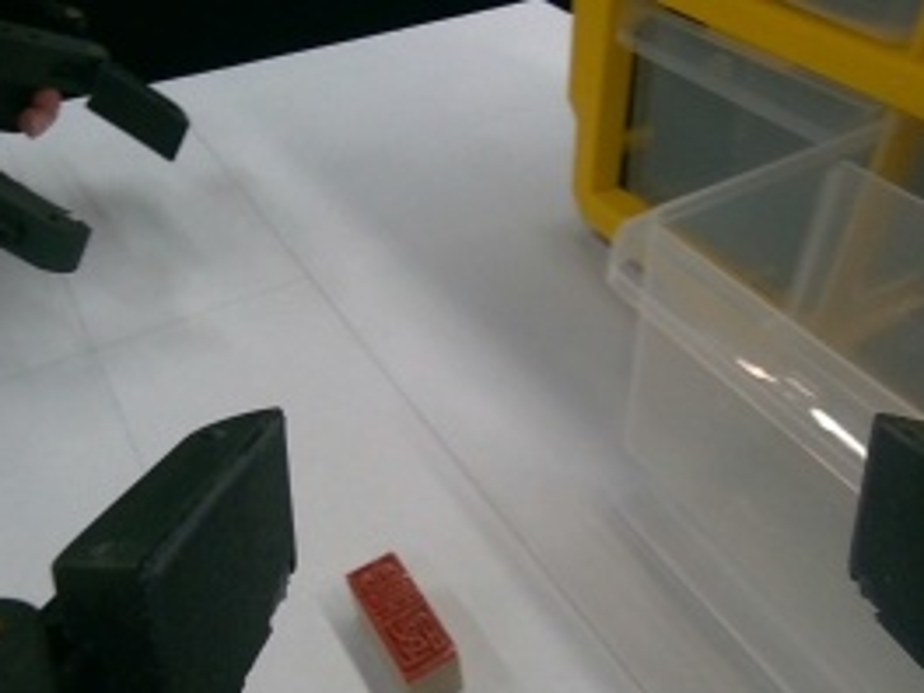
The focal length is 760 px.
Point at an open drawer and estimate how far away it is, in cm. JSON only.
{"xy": [918, 330], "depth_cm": 20.2}
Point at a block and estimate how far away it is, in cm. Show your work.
Position in the image: (404, 631)
Opposite edges: (381, 644), (436, 613)
Size in pixels = √((436 - 381)² + (644 - 613)²) = 63 px
True size ≈ 1.6 cm
Depth = focal length × true size / size in pixels = 760 × 1.6 / 63 = 19.3 cm
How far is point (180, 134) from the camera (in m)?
0.330
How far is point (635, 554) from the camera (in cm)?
23.8
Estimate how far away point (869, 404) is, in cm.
13.4
